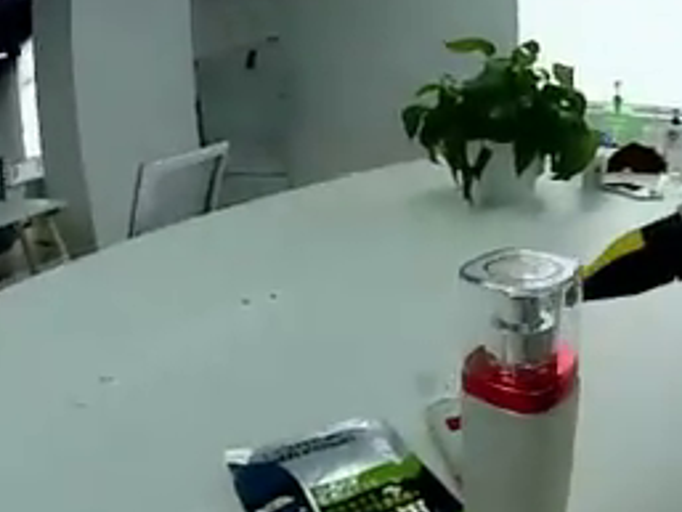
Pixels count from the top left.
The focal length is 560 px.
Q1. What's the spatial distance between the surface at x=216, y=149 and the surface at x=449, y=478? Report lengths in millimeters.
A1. 1280 mm.

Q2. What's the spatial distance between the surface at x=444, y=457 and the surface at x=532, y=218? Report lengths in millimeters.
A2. 682 mm.

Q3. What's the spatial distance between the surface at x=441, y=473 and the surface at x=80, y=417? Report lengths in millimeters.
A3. 317 mm.

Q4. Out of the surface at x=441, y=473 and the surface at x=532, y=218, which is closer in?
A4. The surface at x=441, y=473.

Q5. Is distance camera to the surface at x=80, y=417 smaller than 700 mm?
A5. Yes.

